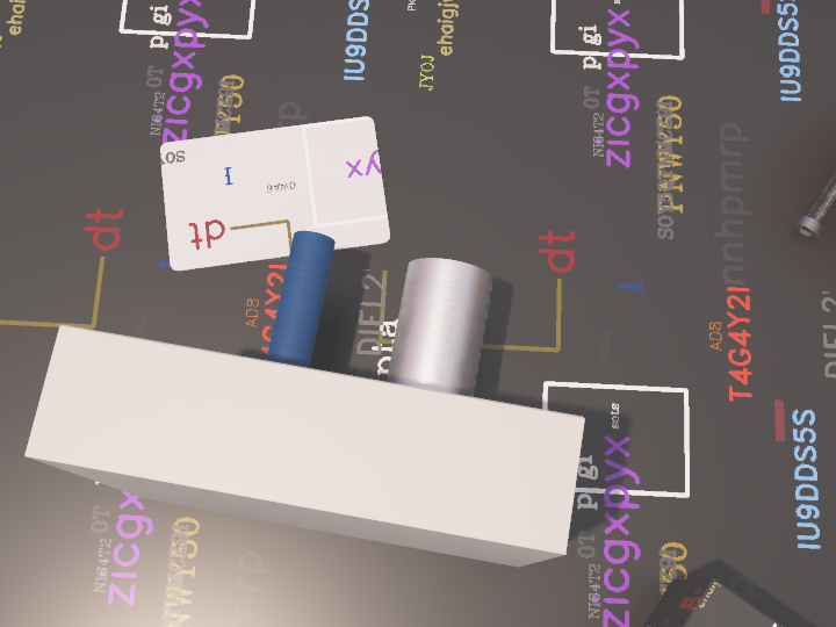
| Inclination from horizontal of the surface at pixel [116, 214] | 0 deg |
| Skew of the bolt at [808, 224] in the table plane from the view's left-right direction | 55 deg |
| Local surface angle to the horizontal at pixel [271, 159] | 0 deg |
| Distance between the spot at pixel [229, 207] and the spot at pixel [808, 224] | 0.224 meters |
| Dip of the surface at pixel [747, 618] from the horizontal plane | 0 deg |
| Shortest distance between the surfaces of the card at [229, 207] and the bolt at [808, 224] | 0.158 meters |
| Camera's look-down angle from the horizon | 75 deg |
